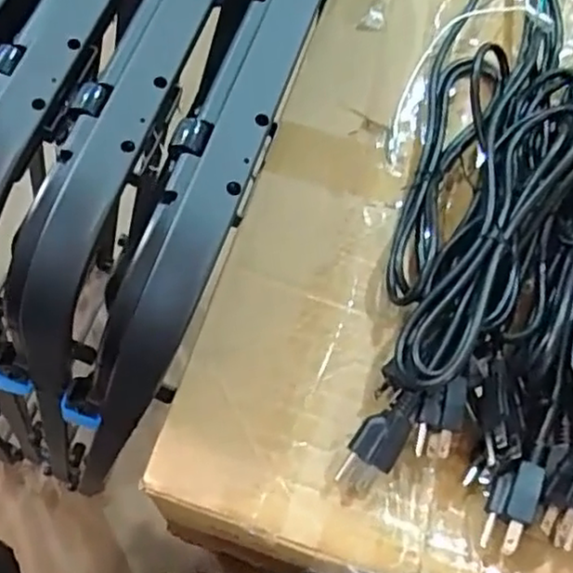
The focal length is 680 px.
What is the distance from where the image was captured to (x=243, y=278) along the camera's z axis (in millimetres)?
483

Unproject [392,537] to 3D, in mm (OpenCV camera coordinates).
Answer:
(61, 149, 421)

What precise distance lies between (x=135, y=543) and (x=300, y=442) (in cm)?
94.7

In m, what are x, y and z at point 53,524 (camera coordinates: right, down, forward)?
(-0.455, 0.465, 1.298)

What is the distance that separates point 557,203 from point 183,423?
295 mm

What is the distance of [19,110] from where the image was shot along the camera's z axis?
393 millimetres

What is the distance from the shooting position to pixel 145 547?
125.4 centimetres

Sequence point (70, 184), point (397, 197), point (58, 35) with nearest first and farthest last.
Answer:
point (70, 184)
point (58, 35)
point (397, 197)

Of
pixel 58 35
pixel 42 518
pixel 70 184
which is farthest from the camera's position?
pixel 42 518

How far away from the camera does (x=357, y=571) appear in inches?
16.22

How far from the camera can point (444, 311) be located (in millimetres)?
455

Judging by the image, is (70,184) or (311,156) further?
(311,156)

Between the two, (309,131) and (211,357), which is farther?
(309,131)

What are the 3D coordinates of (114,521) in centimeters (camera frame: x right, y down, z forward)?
(-32.8, 44.8, 127.9)

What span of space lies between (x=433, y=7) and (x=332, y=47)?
0.313ft

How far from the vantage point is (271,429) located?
443 mm

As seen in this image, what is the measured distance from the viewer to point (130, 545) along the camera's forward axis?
1.259 m

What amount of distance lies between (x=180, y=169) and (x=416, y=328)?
185mm

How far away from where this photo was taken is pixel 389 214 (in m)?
0.522

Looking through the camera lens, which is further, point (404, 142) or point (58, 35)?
point (404, 142)

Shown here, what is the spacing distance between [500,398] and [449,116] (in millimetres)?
242

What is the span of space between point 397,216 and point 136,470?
37.07 inches

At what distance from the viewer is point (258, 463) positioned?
0.432 metres
